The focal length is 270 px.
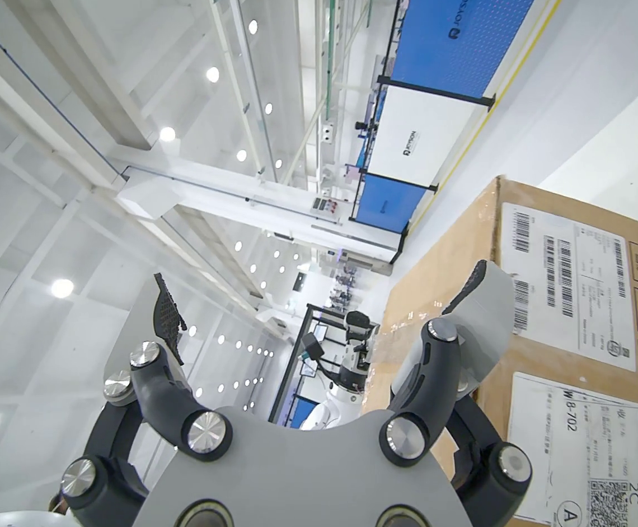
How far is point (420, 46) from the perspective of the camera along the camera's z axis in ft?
7.528

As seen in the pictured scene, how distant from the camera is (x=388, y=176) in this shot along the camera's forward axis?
3.930 metres

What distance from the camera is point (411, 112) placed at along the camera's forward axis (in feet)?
9.622

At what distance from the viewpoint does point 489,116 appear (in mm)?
2518

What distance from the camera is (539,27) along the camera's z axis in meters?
1.740

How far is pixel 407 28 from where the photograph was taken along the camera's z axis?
7.197ft

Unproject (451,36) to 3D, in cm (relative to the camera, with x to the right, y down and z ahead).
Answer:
(112.1, -193.8, 212.8)

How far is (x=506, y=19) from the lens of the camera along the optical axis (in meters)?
1.881

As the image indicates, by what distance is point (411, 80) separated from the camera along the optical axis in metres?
2.616

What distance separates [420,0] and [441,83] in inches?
29.58

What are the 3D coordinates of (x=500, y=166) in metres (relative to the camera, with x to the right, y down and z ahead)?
(1.404, -0.759, 2.059)

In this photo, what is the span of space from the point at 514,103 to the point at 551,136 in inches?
31.95

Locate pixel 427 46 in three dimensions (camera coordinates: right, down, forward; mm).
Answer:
(964, -1949, 2271)

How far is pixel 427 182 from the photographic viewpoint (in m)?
3.790
